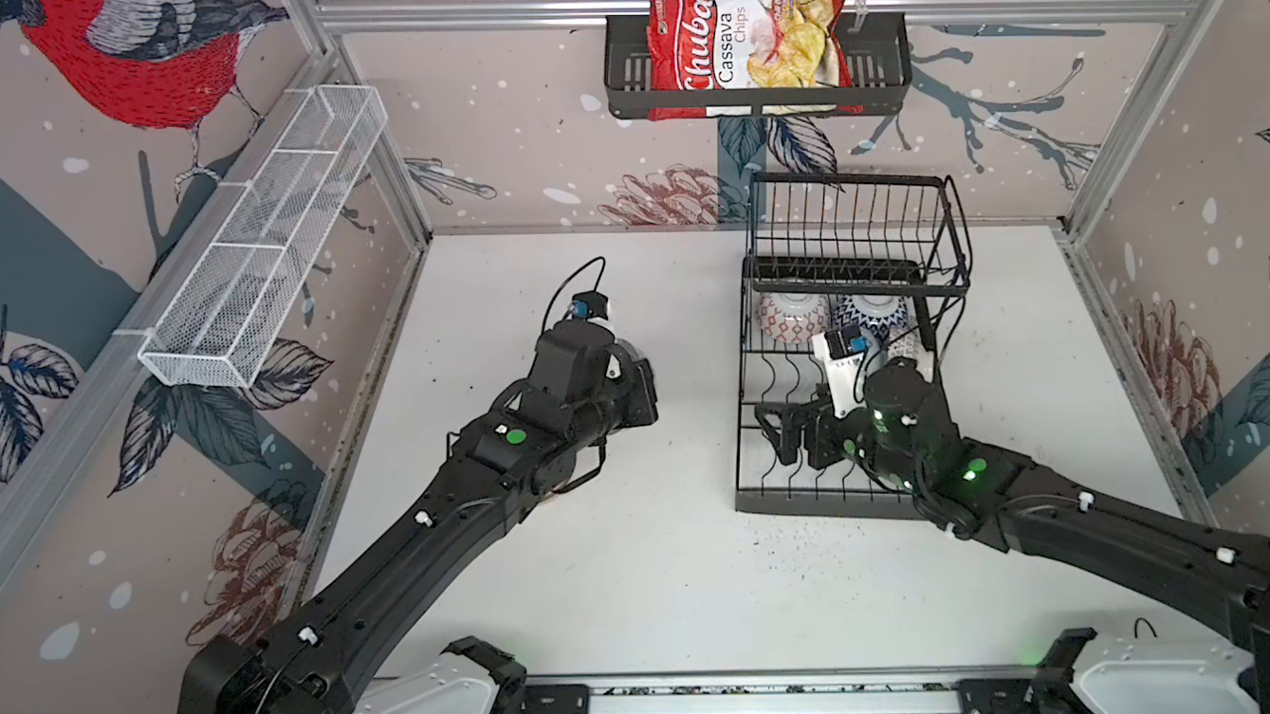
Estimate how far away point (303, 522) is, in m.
0.944
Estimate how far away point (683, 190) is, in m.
1.226
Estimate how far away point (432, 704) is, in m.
0.559
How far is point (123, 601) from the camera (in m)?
0.660
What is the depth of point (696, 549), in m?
0.870
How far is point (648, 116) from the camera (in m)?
0.915
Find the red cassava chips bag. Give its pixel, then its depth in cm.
(704, 34), 88.3 cm
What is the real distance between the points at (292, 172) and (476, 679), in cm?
63.9
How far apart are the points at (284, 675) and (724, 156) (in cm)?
93.0
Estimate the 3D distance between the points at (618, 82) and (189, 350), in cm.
58.2
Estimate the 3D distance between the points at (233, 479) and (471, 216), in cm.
58.2
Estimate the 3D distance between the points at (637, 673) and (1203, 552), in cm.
58.1
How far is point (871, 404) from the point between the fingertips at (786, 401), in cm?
20.6
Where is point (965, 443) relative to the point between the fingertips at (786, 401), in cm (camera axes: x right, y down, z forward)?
15.1, 1.2, -16.5
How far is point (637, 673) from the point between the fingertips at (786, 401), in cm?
35.0
